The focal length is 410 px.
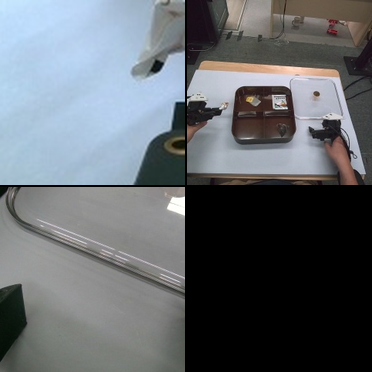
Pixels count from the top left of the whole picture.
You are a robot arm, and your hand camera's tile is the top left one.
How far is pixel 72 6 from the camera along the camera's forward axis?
20.4 cm

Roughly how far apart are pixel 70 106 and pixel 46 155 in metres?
0.02

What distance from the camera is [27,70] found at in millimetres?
193

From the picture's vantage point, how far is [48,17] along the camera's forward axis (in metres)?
0.20

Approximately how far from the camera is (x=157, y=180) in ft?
0.21

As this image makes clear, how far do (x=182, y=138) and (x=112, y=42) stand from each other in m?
0.13

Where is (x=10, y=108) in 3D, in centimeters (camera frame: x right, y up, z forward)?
(-3.2, -0.6, 18.7)

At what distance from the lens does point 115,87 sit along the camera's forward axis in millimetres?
186

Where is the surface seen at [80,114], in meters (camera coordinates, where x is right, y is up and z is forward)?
(-0.004, -0.009, 0.183)

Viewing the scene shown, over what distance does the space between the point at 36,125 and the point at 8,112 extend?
0.043ft

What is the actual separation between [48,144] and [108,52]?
48mm

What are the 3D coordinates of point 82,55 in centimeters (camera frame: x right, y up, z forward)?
(-0.4, 1.7, 19.4)

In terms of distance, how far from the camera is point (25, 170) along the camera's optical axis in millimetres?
176

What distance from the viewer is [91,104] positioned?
0.18m

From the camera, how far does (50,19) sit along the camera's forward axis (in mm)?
202

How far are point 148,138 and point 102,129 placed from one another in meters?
0.02

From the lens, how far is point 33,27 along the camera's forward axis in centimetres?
20.2
